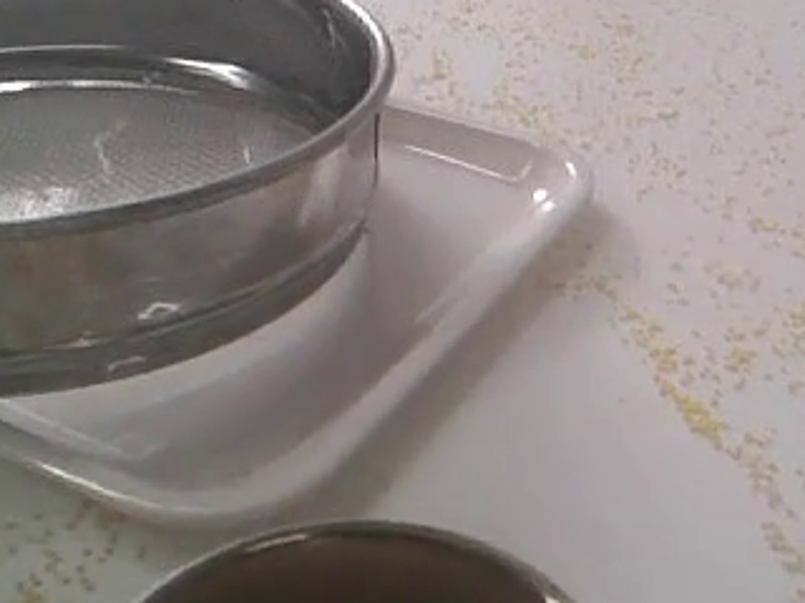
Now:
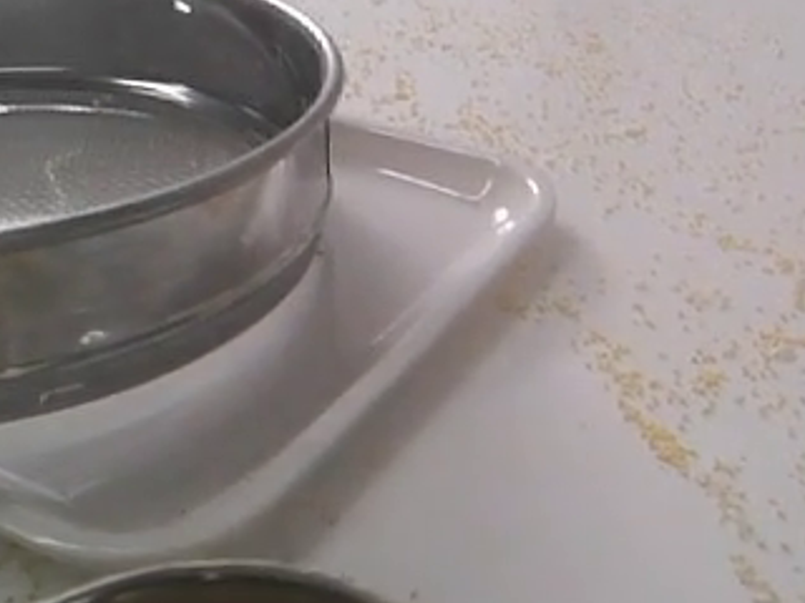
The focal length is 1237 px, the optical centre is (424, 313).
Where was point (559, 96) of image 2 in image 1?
[592, 78]
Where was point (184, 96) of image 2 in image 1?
[235, 76]
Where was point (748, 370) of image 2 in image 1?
[777, 348]
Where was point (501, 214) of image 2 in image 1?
[541, 195]
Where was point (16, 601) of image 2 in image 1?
[93, 554]
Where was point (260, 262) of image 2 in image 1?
[316, 240]
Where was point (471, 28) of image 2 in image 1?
[504, 9]
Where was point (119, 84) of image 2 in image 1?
[171, 63]
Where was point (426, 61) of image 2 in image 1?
[461, 42]
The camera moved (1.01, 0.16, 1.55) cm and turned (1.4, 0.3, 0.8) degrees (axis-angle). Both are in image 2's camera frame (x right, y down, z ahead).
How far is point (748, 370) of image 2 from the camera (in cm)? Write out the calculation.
Same point in image 1: (777, 348)
Lens distortion: small
Without the rotation = (777, 348) rotated by (-1.4, -0.3, -0.8) degrees = (771, 373)
Shift in x = 771 - 748 = 23 px
Pixels from centre = 771 - 424 = 347 px
Depth = (focal length * move right - pixels from centre * move ahead) / shift = (1237 * 1.01 - 347 * 1.55) / 23 = (1249.37 - 537.85) / 23 = 711.52 / 23 = 30.9 cm
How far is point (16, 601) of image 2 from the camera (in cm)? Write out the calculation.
Same point in image 1: (93, 554)
Lens distortion: small
Without the rotation = (93, 554) rotated by (-1.4, -0.3, -0.8) degrees = (88, 591)
Shift in x = 88 - 16 = 72 px
Pixels from centre = 88 - 424 = -336 px
Depth = (focal length * move right - pixels from centre * move ahead) / shift = (1237 * 1.01 - (-336) * 1.55) / 72 = (1249.37 - (-520.8)) / 72 = 1770.17 / 72 = 24.6 cm
